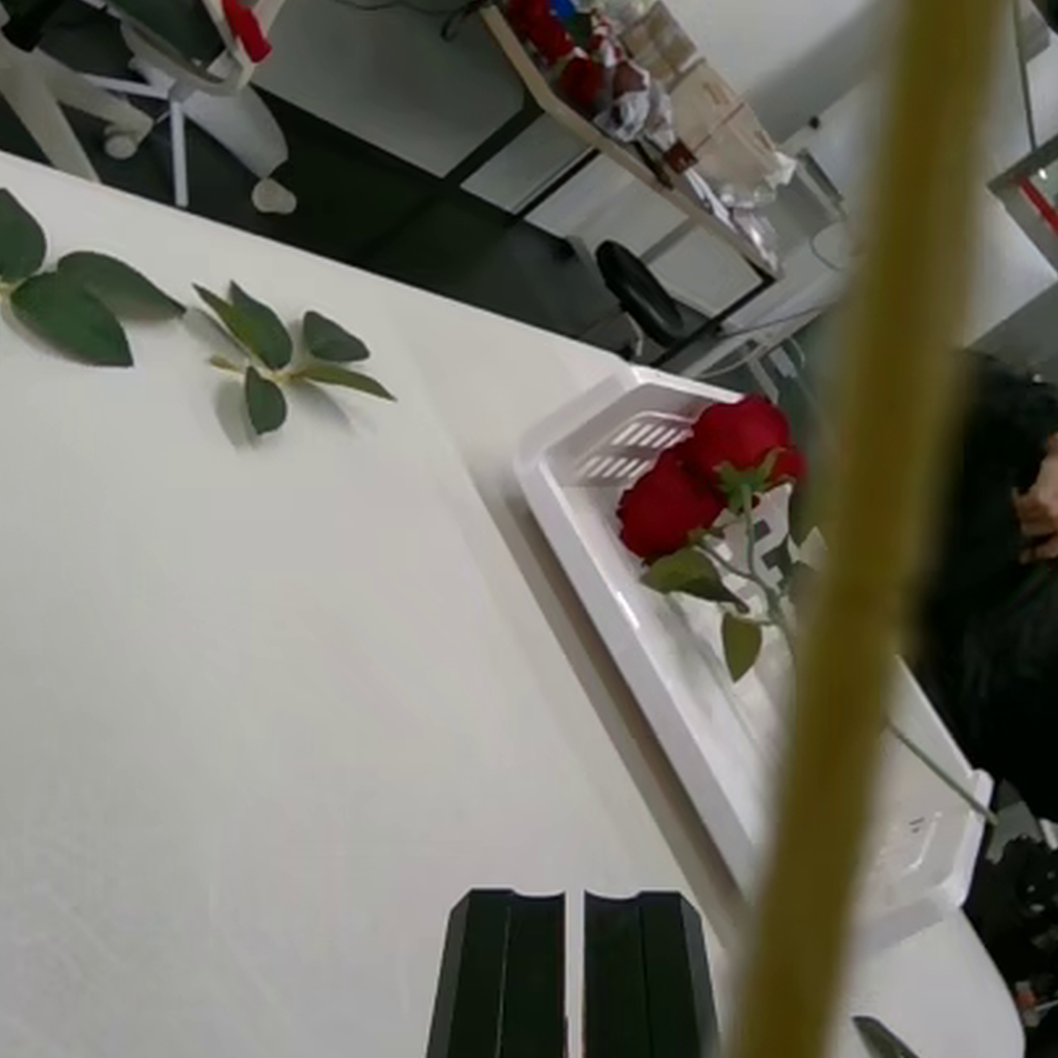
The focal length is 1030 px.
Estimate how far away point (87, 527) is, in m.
0.388
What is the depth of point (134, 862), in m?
0.322
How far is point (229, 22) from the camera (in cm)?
137.4
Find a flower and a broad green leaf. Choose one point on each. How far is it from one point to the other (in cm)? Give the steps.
Flower: pixel (666, 504), depth ≈ 75.9 cm
Broad green leaf: pixel (11, 242), depth ≈ 43.6 cm
Gap in the image plane ≈ 33.8 cm
Depth gap = 75.9 − 43.6 = 32.3 cm
Distance = √(gap in the image plane² + depth gap²) = √(33.8² + 32.3²) = 46.8 cm
